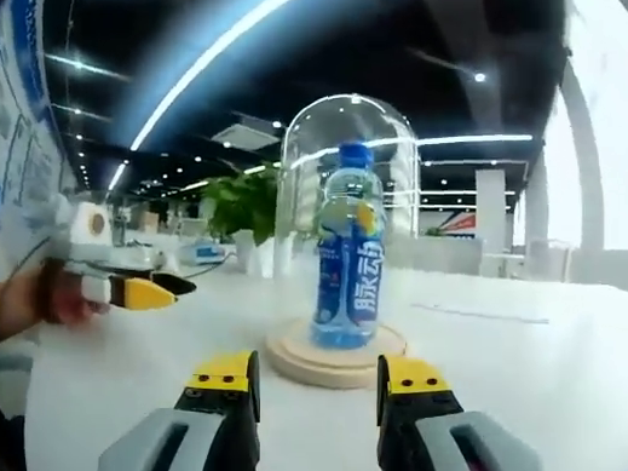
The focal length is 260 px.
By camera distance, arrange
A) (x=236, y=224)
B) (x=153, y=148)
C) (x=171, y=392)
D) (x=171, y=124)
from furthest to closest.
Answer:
(x=153, y=148) → (x=171, y=124) → (x=236, y=224) → (x=171, y=392)

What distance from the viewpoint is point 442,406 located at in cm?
6.2

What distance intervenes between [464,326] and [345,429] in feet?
0.976

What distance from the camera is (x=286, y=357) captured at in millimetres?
214

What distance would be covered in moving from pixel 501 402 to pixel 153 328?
0.367 metres

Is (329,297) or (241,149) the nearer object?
(329,297)

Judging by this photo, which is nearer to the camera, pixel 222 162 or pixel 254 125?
pixel 254 125

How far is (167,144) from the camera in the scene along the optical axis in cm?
418.6

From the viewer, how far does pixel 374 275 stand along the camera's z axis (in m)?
0.246

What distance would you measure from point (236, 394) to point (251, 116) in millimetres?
4097

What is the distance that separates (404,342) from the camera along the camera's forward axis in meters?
0.250

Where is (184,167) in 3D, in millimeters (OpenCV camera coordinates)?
(-2684, -1391, 4685)

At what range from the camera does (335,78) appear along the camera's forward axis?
2.712 metres

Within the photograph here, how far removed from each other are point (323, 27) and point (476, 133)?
9.646 feet

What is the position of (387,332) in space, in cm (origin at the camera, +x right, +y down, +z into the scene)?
(8.8, 11.7, 28.3)

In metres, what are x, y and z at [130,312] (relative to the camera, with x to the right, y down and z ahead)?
(-0.261, 0.110, 0.282)

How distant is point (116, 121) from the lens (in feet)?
10.180

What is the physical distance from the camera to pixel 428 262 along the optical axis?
112.3 cm

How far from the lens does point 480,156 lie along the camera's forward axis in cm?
406.2

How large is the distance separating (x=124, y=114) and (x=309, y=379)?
184.43 inches

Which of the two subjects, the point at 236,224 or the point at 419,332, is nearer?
the point at 419,332

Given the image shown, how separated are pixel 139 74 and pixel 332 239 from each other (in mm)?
3682

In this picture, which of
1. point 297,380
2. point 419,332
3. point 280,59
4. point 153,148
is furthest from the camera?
point 153,148
